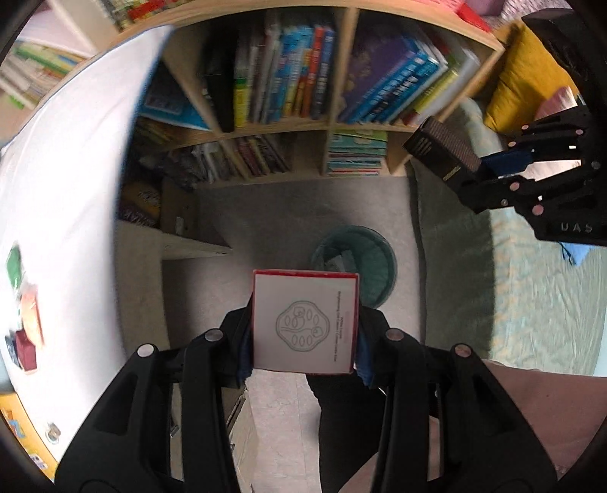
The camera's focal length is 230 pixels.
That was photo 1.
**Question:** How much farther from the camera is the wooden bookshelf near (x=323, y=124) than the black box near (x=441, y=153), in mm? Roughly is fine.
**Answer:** 424 mm

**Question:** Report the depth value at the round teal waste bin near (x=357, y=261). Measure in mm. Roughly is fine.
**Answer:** 821 mm

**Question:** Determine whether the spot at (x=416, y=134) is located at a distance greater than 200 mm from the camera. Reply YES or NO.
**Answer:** NO

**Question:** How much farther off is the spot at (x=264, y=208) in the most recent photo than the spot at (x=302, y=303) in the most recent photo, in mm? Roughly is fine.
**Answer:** 839 mm

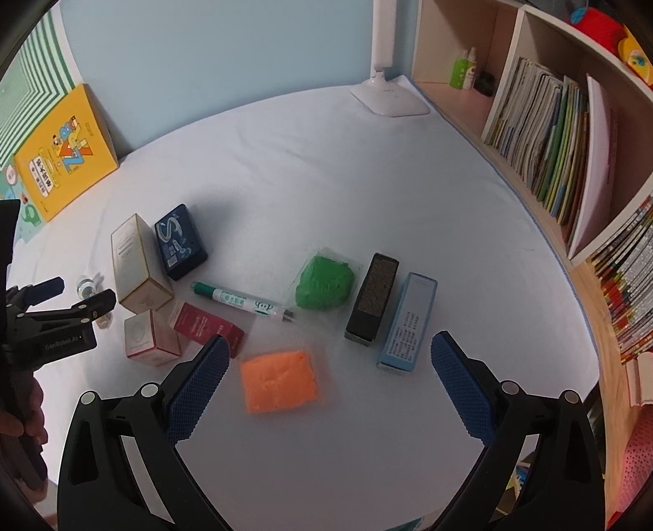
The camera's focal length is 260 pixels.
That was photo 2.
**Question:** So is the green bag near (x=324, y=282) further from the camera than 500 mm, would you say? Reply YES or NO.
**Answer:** NO

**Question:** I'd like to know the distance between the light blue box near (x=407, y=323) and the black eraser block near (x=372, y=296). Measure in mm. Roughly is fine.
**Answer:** 36 mm

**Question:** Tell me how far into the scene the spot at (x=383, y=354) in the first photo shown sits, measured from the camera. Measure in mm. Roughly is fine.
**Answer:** 69 mm

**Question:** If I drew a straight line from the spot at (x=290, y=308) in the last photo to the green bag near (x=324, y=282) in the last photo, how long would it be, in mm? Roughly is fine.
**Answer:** 40 mm

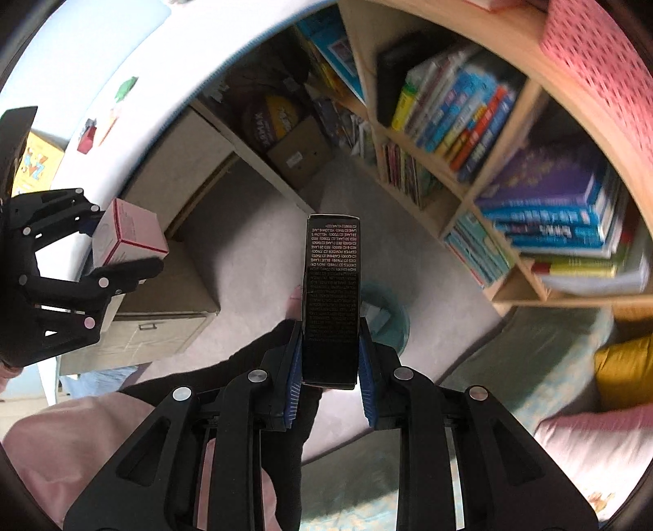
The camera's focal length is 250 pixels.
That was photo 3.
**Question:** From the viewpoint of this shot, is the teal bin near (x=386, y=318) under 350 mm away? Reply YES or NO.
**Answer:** NO

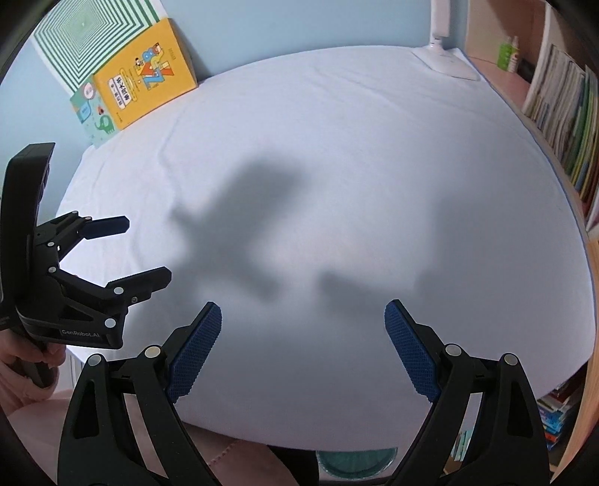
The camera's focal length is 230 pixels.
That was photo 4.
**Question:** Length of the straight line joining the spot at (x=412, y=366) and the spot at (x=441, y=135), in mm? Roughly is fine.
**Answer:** 269 mm

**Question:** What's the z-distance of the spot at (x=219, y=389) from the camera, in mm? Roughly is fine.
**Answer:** 170 mm

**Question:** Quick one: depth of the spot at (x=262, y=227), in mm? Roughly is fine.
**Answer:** 224 mm

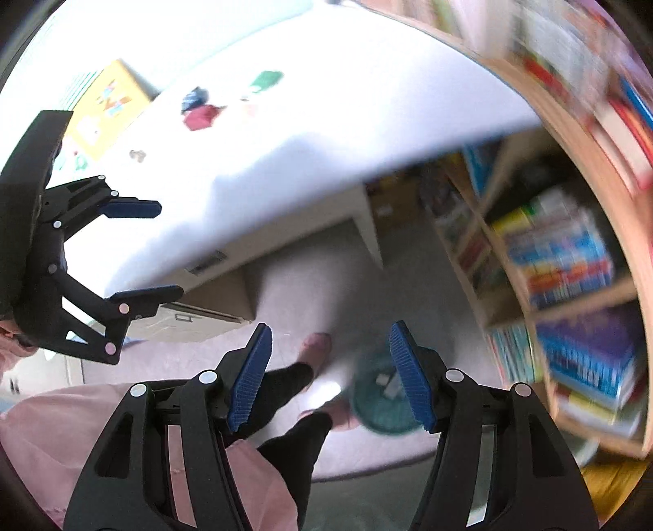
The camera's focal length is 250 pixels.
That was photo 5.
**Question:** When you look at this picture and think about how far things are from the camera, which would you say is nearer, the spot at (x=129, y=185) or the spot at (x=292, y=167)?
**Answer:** The spot at (x=292, y=167)

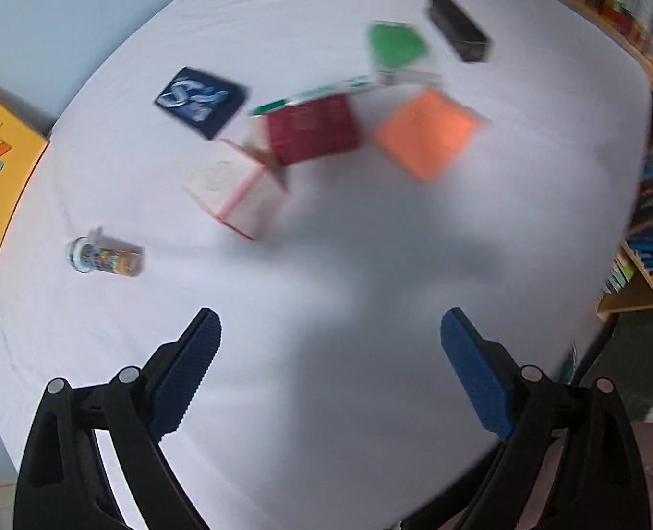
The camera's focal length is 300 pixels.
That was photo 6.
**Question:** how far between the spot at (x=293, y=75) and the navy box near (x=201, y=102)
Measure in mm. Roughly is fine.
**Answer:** 85 mm

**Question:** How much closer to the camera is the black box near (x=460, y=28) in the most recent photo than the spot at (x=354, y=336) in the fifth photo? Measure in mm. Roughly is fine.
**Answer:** 751 mm

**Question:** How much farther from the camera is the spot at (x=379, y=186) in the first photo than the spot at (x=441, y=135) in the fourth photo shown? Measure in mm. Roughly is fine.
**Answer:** 709 mm

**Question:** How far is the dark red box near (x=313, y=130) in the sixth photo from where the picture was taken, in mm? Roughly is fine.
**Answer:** 177 mm

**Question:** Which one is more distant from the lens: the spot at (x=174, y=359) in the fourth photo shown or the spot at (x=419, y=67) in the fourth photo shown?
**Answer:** The spot at (x=419, y=67) in the fourth photo shown

